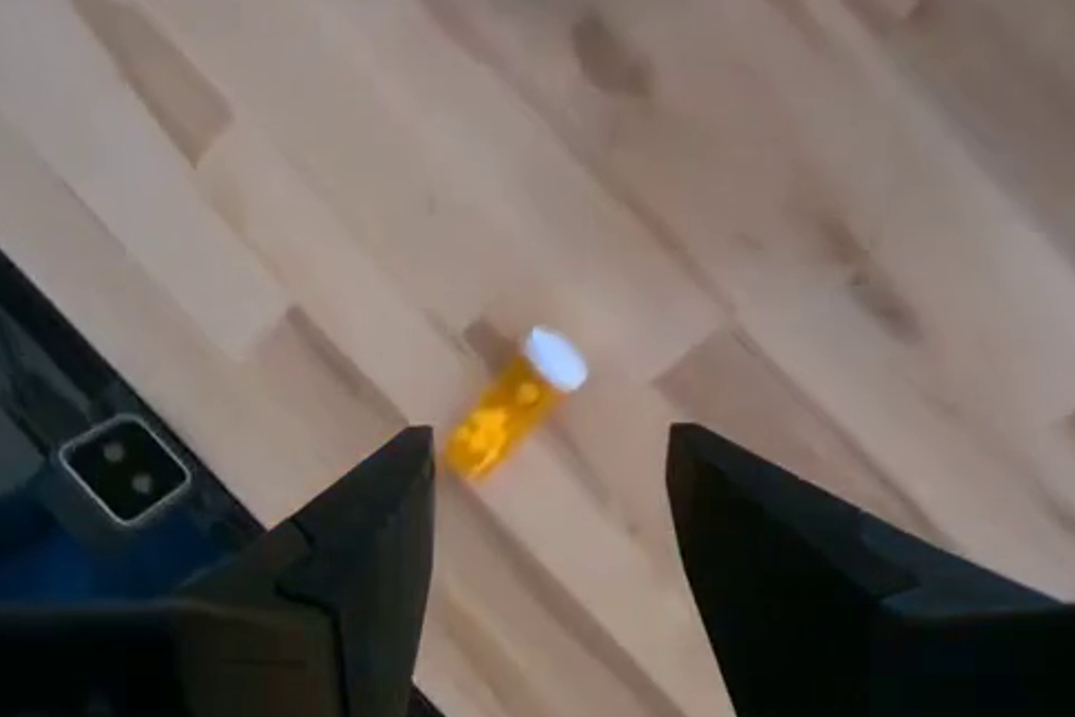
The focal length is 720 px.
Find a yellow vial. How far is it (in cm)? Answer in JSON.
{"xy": [547, 372], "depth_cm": 27.0}
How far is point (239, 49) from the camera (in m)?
0.286
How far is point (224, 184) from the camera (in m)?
0.301
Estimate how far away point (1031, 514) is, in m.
0.257
